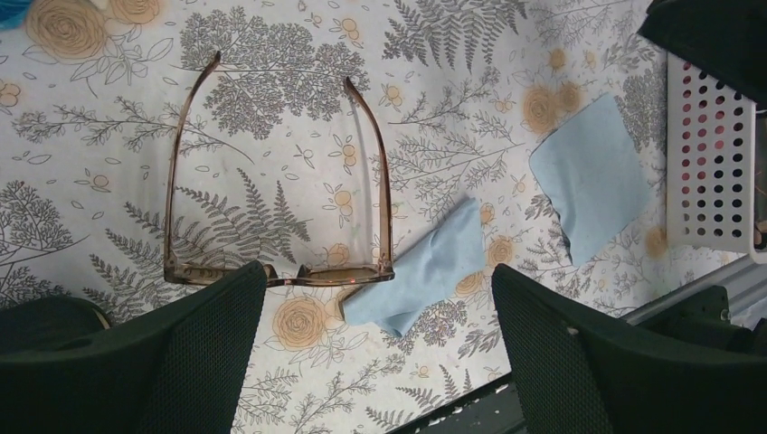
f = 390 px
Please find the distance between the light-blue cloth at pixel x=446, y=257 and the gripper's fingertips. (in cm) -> The gap is 17.9 centimetres.
